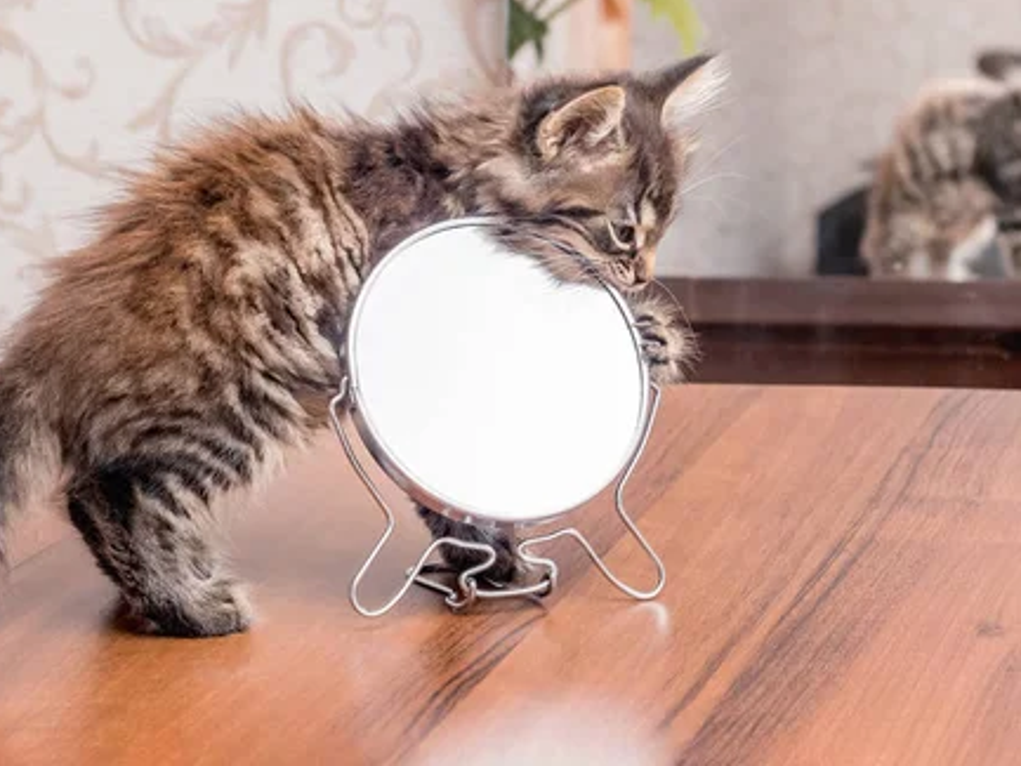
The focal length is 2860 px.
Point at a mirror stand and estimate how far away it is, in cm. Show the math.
Position in the image: (470, 578)
Endpoints: (380, 538), (654, 550)
Size in the image = √((654 - 380)² + (550 - 538)²) = 274 px
Real size ≈ 11.8 cm
Depth = focal length · real size / size in the image = 2860 · 11.8 / 274 = 123.2 cm
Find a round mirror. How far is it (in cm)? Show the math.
Position in the image: (493, 378)
Endpoints: (369, 279), (616, 477)
Size in the image = √((616 - 369)² + (477 - 279)²) = 317 px
Real size ≈ 13.8 cm
Depth = focal length · real size / size in the image = 2860 · 13.8 / 317 = 124.5 cm
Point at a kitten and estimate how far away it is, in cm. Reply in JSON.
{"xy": [262, 326], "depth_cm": 119.7}
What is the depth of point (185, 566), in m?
1.184
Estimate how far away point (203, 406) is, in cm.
117.8
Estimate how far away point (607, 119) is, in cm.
123.8
